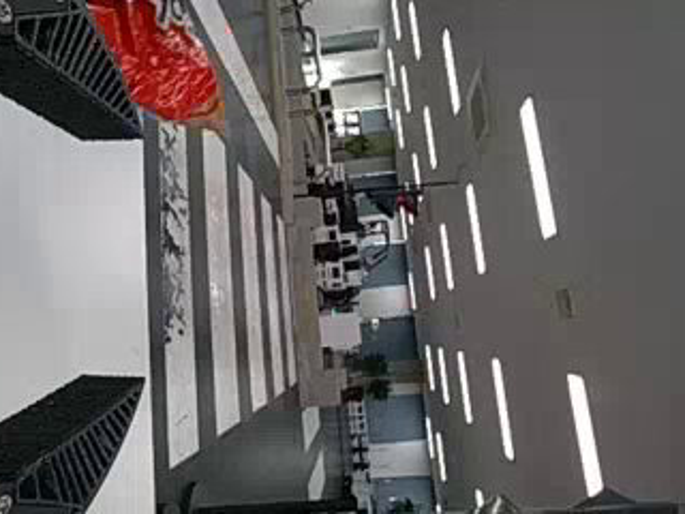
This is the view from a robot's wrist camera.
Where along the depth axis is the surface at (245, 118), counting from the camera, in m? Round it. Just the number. 4.78
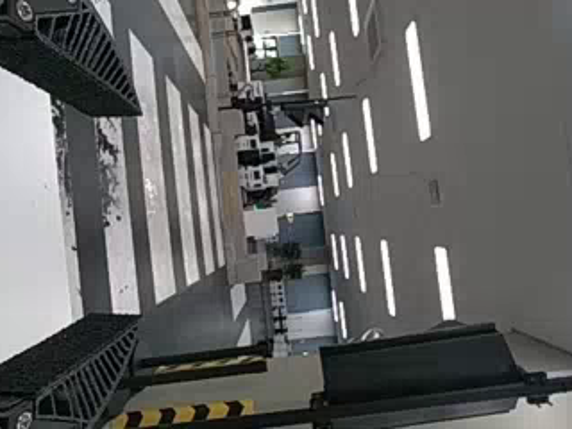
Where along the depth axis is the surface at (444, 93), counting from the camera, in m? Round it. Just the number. 3.64
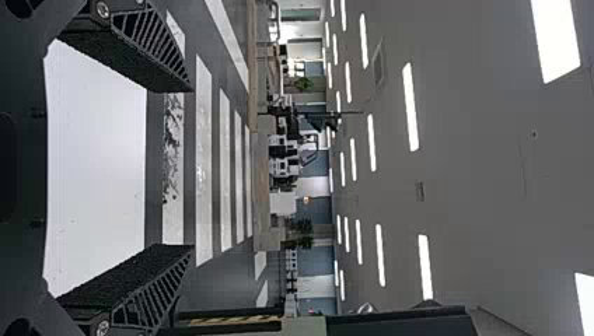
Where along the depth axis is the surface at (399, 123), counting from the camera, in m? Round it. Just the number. 4.89
